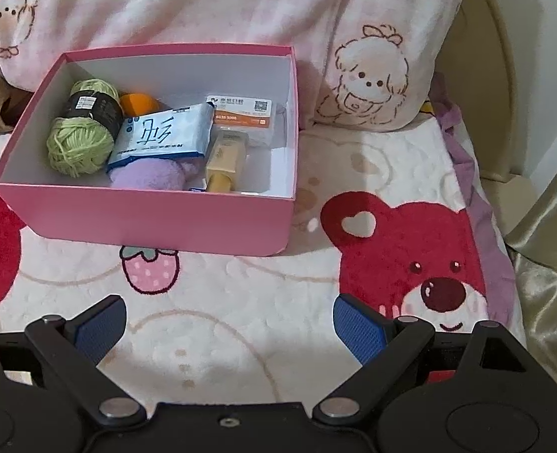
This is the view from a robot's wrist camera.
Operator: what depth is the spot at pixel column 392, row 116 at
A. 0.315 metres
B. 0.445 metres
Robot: B
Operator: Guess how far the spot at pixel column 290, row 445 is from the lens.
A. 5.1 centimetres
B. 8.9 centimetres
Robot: A
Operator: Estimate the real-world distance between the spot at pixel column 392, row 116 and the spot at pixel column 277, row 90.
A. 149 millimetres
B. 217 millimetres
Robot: A
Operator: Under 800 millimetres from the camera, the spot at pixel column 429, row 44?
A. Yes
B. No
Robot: A
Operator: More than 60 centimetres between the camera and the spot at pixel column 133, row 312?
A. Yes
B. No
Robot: B
